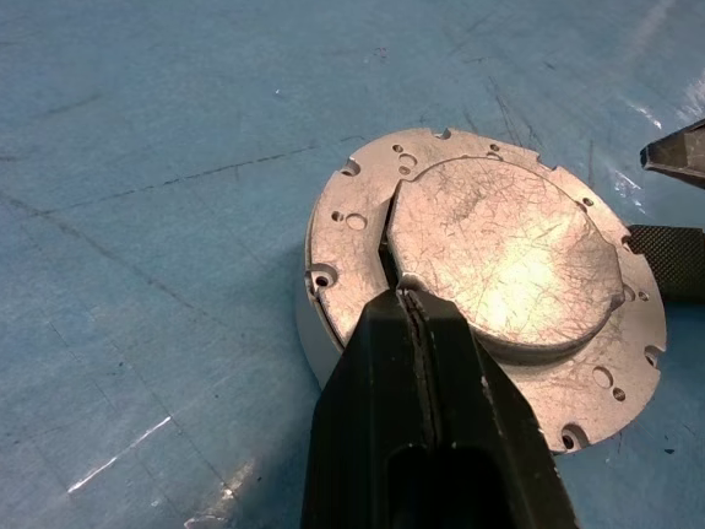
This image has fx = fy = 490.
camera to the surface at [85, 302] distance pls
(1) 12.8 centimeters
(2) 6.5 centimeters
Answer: (1) 12.8 centimeters
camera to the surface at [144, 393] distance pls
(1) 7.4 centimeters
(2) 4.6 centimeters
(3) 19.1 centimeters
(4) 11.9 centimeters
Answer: (4) 11.9 centimeters
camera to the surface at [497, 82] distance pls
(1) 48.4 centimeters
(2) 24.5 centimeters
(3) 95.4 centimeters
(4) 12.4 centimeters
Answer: (2) 24.5 centimeters
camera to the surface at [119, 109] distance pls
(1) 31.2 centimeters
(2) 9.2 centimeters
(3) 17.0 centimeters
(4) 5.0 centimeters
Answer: (3) 17.0 centimeters
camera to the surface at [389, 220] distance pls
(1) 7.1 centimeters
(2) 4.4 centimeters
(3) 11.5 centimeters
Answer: (3) 11.5 centimeters
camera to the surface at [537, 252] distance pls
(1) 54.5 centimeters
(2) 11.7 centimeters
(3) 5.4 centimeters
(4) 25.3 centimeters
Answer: (2) 11.7 centimeters
